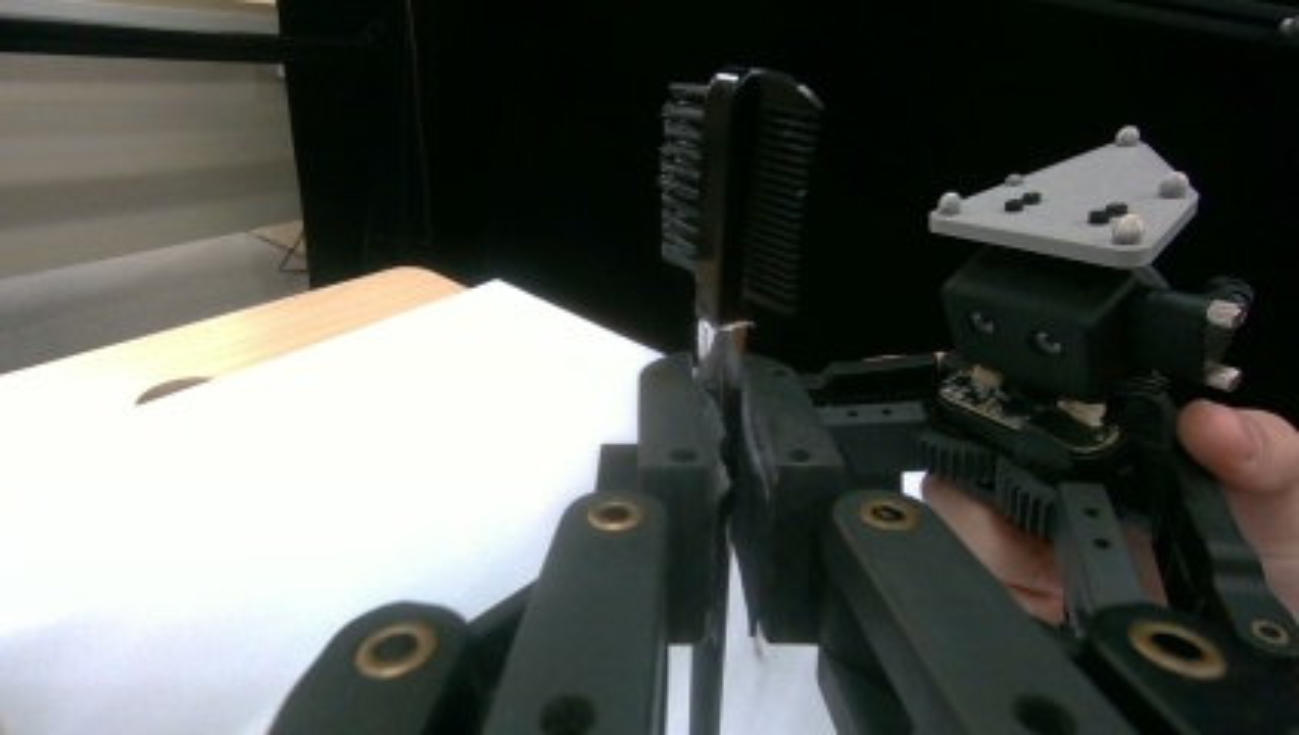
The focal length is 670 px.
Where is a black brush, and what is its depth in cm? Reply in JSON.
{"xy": [752, 267], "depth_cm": 9.4}
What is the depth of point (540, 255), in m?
1.31
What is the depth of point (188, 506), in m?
0.30
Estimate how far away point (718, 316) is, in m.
0.10
